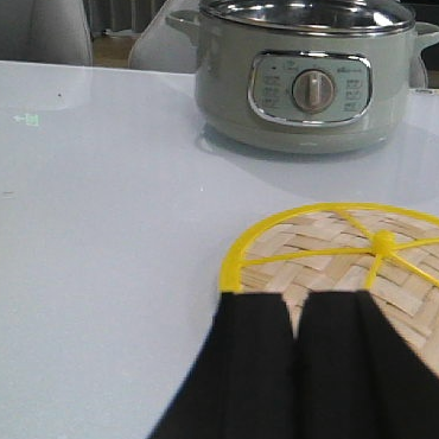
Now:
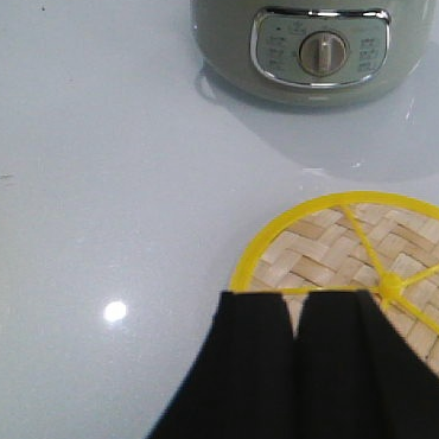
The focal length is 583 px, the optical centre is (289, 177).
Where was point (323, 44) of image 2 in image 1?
[313, 81]
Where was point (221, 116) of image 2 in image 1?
[218, 162]
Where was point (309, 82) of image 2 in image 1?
[301, 119]
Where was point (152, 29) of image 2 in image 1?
[157, 110]
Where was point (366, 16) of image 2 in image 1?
[350, 58]
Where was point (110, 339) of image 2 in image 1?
[99, 306]
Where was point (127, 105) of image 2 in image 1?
[130, 153]
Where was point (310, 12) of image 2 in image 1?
[301, 52]
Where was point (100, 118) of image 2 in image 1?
[104, 160]
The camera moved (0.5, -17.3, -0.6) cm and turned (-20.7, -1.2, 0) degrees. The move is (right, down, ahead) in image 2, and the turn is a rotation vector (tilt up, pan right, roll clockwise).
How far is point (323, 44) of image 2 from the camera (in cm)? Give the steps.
In image 1: (313, 81)
Lens distortion: small
Without the rotation = (313, 81) rotated by (20.7, 1.2, 0) degrees = (330, -161)
Shift in y = -161 - 44 = -205 px
Pixels from centre = -161 - 177 = -338 px
Depth = (focal length × move down - pixels from centre × move ahead) / shift = (583 × (-17.3) - (-338) × (-0.6)) / (-205) = (-10085.9 - 202.8) / (-205) = -10288.7 / (-205) = 50.2 cm
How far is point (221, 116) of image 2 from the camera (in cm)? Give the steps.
In image 1: (218, 162)
Lens distortion: small
Without the rotation = (218, 162) rotated by (20.7, 1.2, 0) degrees = (225, -60)
Shift in y = -60 - 116 = -176 px
Pixels from centre = -60 - 177 = -237 px
Depth = (focal length × move down - pixels from centre × move ahead) / shift = (583 × (-17.3) - (-237) × (-0.6)) / (-176) = (-10085.9 - 142.2) / (-176) = -10228.1 / (-176) = 58.1 cm
